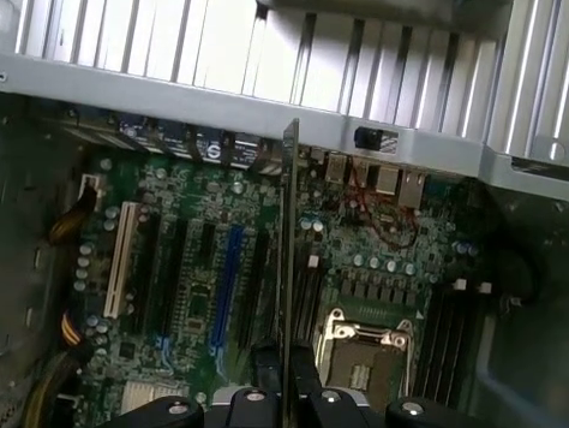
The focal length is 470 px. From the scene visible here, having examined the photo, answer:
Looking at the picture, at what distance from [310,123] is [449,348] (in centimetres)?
25.3

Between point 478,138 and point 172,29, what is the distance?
26.1 centimetres

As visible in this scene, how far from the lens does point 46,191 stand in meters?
0.284

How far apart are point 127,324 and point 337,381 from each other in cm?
16.9

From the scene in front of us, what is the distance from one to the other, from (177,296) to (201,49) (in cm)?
19.2

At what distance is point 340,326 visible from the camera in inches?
14.50

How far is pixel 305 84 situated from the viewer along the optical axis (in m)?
0.382

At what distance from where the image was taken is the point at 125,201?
0.336 metres

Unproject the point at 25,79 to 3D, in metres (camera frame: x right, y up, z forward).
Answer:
(-0.111, 0.058, 0.195)

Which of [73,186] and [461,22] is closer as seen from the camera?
[73,186]

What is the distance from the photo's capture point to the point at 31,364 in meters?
0.306

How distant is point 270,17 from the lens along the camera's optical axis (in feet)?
1.242

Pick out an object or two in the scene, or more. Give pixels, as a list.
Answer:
- ram (288,244)

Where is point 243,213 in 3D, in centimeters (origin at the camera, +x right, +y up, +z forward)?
(-3.2, 0.0, 36.0)

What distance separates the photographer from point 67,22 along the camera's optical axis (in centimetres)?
35.0

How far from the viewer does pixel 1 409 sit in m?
0.273

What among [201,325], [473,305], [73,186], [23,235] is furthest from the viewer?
[473,305]

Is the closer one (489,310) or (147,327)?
(147,327)
